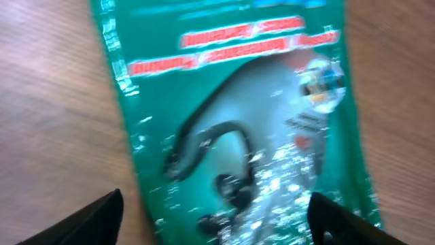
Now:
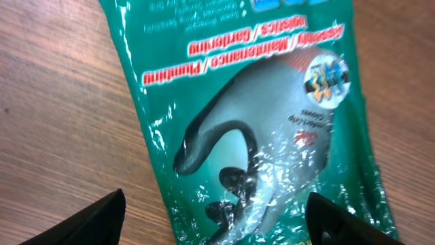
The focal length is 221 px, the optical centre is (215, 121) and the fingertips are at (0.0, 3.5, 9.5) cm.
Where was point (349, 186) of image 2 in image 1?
[344, 193]
